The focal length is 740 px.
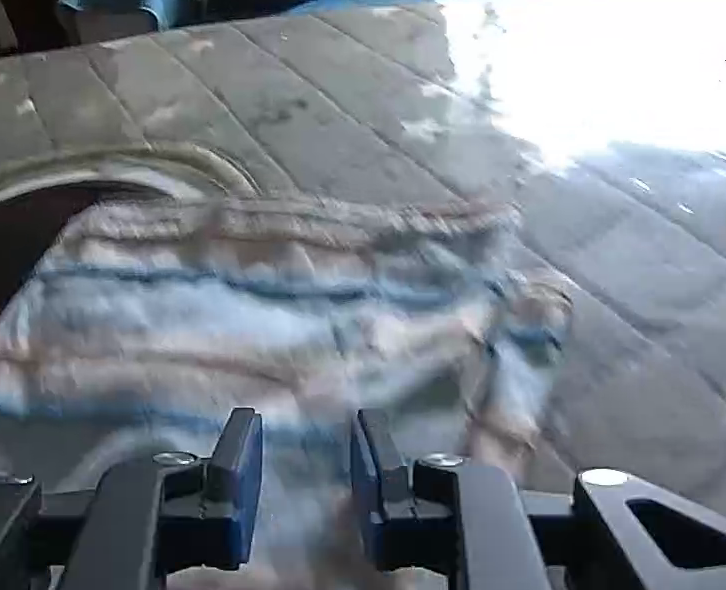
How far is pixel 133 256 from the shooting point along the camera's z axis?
0.897 ft

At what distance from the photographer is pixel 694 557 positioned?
75 mm

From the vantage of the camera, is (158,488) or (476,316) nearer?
(158,488)

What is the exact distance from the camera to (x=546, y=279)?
0.269 meters

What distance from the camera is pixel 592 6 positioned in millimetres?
456

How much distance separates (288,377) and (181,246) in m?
0.086

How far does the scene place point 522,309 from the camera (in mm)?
248

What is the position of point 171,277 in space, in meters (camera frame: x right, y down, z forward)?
(-0.068, -0.006, 0.259)

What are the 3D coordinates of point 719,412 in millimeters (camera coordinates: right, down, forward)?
(109, 37, 207)

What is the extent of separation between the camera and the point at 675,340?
0.234 m

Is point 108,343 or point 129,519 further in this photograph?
point 108,343

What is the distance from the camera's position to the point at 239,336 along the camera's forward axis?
227 mm

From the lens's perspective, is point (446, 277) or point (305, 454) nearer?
point (305, 454)

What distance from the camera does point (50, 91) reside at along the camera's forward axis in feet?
1.784

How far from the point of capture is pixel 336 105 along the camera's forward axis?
41.0 centimetres

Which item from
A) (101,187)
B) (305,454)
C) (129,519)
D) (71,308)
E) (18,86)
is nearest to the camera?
(129,519)

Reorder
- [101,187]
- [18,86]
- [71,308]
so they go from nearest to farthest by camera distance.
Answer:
[71,308]
[101,187]
[18,86]

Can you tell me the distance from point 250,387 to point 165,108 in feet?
1.009

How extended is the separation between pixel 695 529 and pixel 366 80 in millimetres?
385

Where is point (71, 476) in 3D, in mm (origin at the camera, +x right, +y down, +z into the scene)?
(-87, 56, 209)

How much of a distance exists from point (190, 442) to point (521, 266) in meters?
0.142

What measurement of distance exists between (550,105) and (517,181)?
0.070 metres
